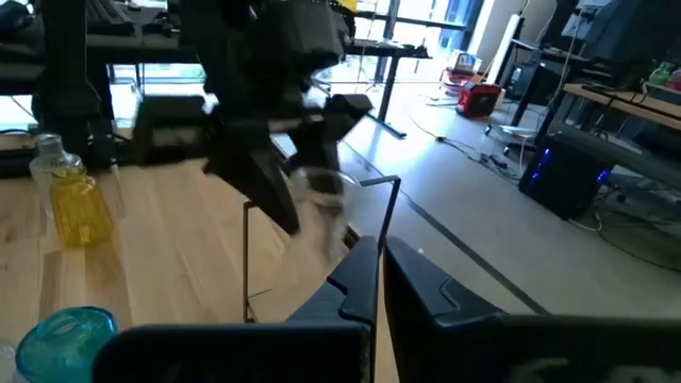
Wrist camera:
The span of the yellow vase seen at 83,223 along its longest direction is 4.4 inches.
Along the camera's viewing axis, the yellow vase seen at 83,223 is 18.7 inches out.
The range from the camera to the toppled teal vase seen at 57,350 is 11.2 inches.
